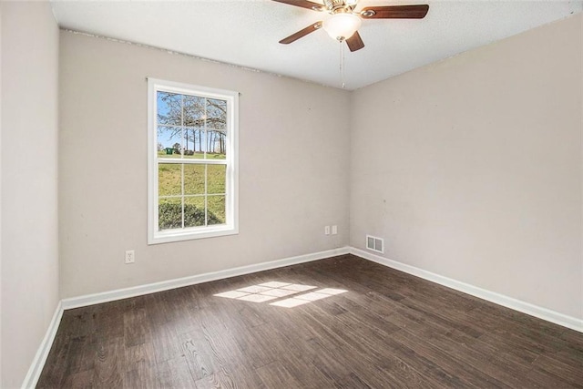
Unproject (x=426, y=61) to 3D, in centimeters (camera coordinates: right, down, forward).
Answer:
(151, -148, 319)

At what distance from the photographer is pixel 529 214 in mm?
2521

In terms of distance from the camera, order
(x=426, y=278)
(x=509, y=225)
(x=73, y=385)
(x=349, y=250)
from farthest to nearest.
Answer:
(x=349, y=250)
(x=426, y=278)
(x=509, y=225)
(x=73, y=385)

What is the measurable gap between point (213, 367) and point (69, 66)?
2764 mm

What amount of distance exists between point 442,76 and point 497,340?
2.59 meters

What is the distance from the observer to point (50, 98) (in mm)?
2154

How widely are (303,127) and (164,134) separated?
1773 millimetres

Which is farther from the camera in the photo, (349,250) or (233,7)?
(349,250)

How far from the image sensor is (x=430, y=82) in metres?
3.27

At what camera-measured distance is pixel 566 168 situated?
2.31 meters

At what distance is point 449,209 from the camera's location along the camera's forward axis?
313cm

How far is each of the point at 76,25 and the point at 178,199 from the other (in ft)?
5.81

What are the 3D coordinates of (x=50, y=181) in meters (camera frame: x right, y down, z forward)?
(-1.84, -0.10, 2.19)

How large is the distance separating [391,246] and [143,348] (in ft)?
9.76

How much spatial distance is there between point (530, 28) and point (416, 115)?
1212 mm

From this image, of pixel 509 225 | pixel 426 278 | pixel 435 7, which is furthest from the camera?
pixel 426 278

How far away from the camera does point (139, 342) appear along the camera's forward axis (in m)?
2.08

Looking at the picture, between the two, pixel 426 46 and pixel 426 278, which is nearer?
pixel 426 46

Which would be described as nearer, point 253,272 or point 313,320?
point 313,320

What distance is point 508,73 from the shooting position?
2.62m

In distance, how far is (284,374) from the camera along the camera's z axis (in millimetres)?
1758

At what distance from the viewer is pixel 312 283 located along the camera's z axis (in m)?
3.23

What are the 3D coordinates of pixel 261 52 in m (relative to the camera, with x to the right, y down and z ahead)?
(-0.31, -1.48, 2.98)
